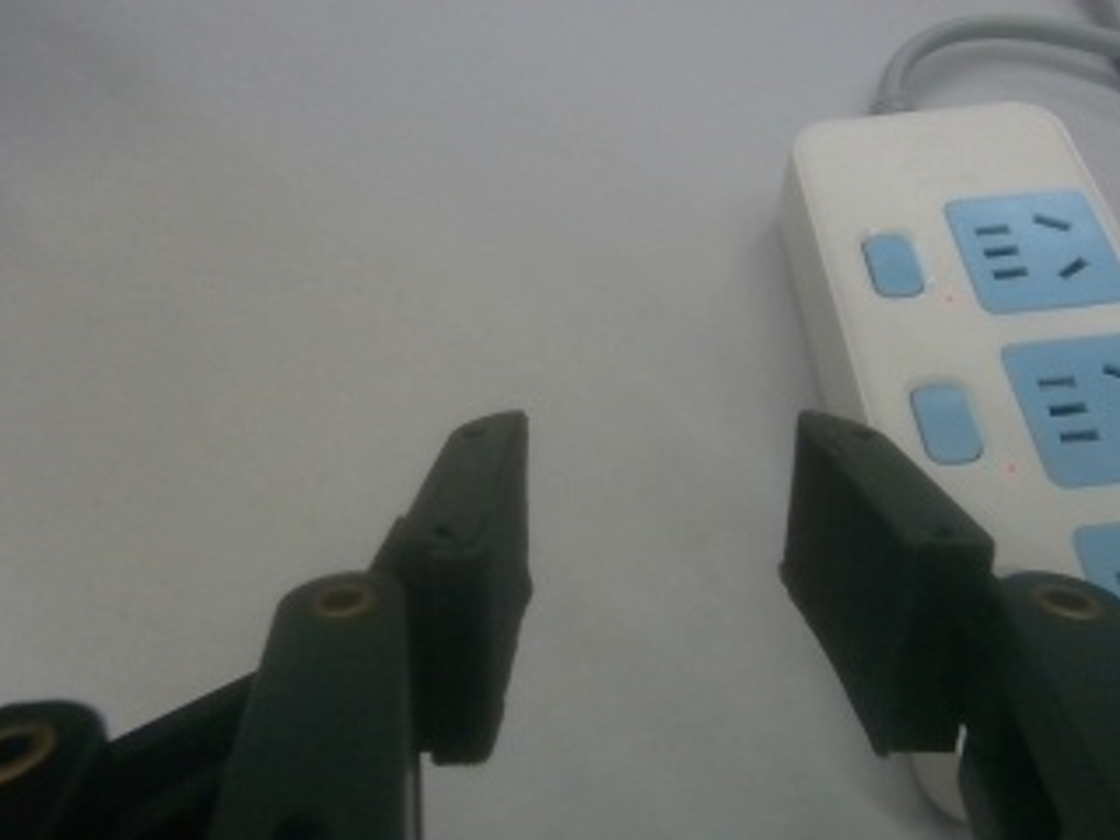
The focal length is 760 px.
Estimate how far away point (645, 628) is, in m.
0.171
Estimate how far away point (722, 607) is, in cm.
17.2
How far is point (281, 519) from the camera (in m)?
0.189
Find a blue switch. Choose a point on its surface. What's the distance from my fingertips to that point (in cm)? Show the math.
Where the fingertips would meet: pixel (654, 464), depth ≈ 11.2 cm
Blue switch: pixel (943, 411), depth ≈ 15.8 cm
Forward = object depth − fingertip depth = 15.8 − 11.2 = 4.6 cm
Right of the fingertips ≈ 6.4 cm
Down from the fingertips ≈ -0.8 cm
Total distance = √(forward² + right² + down²) = √(4.6² + 6.4² + (-0.8)²) = 7.9 cm
